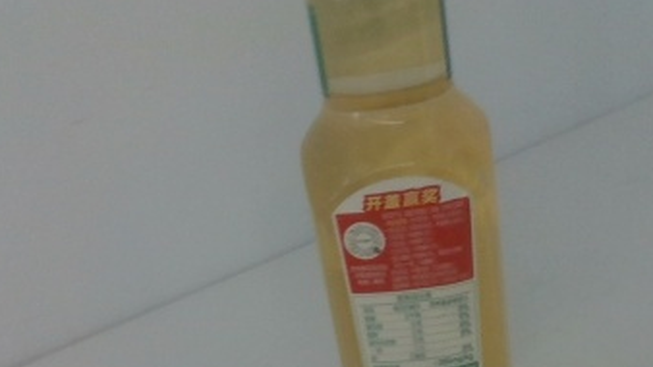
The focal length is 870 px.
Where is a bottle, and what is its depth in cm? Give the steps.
Position in the image: (398, 163)
Endpoints: (316, 232), (497, 210)
Apparent size = sqrt((497 - 316)^2 + (232 - 210)^2) = 182 px
Real size ≈ 5.5 cm
Distance from the camera = focal length * real size / apparent size = 870 * 5.5 / 182 = 26.3 cm
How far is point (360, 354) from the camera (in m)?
0.29
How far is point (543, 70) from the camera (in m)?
0.58
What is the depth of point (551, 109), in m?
0.60
